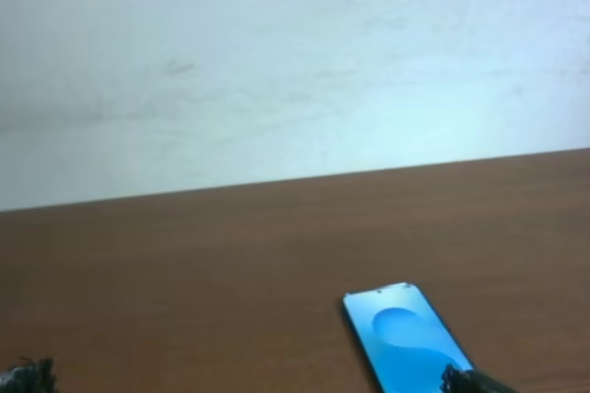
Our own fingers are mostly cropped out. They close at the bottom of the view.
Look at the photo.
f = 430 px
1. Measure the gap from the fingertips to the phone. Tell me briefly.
It's 287mm.
